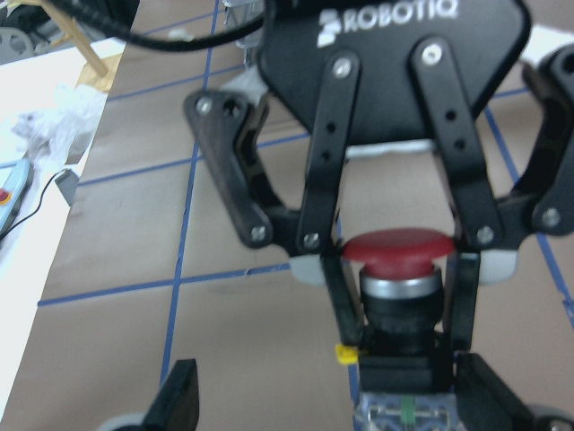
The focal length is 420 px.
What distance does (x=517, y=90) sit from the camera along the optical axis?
2.035 ft

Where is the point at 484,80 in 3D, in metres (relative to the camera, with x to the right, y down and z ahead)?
(0.059, -0.041, 0.125)

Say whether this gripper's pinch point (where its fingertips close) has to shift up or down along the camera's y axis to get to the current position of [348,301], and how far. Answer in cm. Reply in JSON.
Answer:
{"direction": "up", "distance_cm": 2.6}

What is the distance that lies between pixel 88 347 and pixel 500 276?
58.4 centimetres

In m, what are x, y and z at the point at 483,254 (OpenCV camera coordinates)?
(0.065, 0.012, 0.139)

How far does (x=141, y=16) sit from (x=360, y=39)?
1.14m

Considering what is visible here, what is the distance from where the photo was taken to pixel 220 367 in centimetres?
51.1

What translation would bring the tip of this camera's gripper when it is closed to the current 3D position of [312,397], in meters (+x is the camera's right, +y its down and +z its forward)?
(0.013, 0.144, 0.304)

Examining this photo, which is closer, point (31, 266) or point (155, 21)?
point (31, 266)

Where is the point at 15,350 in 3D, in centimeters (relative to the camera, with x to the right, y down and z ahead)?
(-42.3, 20.6, 63.9)

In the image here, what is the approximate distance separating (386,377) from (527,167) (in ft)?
0.29

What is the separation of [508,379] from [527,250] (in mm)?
152

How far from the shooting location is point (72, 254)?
2.240ft

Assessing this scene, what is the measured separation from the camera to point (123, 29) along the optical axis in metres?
0.18

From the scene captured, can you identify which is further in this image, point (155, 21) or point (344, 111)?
point (155, 21)

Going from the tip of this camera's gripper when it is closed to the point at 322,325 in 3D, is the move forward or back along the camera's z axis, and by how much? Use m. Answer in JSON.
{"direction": "forward", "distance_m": 0.346}

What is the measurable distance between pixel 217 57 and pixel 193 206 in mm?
386

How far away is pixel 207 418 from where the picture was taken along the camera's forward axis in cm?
48.2

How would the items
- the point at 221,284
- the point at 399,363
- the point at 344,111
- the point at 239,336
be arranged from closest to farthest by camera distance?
the point at 344,111 < the point at 399,363 < the point at 239,336 < the point at 221,284

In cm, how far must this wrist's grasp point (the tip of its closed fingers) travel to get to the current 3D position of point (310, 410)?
33.5

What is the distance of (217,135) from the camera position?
0.15m

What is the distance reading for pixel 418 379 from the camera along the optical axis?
0.15 metres

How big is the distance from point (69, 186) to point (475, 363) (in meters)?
0.84

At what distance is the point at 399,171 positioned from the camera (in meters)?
0.60

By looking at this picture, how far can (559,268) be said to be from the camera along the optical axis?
46.8cm

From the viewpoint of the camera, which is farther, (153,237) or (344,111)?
(153,237)

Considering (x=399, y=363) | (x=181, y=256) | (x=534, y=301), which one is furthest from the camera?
(x=181, y=256)
